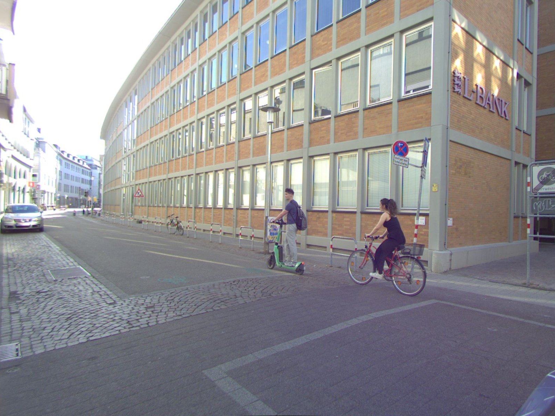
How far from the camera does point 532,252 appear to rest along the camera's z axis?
12.9m

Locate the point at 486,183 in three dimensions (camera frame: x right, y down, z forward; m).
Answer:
(6.64, -0.74, 10.86)

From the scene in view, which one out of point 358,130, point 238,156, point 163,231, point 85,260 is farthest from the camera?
point 163,231

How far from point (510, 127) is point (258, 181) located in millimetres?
10012

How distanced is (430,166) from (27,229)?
20452mm

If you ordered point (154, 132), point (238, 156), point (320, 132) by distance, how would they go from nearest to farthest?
point (320, 132) < point (238, 156) < point (154, 132)

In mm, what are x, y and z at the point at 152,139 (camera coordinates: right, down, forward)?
(-10374, -5463, 28586)

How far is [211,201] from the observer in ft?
63.6

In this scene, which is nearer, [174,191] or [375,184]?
[375,184]

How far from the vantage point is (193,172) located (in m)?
21.3

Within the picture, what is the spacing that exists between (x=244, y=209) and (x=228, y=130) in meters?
4.41

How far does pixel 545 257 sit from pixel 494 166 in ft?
11.3

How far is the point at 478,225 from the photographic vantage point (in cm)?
1047

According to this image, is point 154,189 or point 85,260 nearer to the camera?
point 85,260

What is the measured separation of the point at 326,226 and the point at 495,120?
6477mm

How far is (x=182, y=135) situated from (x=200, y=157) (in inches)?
140

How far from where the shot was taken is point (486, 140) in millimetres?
10640

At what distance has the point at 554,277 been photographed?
8.00 metres

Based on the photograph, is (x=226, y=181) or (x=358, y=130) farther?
(x=226, y=181)

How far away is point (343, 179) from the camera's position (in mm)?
11851

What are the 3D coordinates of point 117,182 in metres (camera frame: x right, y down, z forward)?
(-19.49, -3.02, 42.18)

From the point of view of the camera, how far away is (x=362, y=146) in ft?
36.0

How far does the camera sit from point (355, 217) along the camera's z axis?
11.3 meters
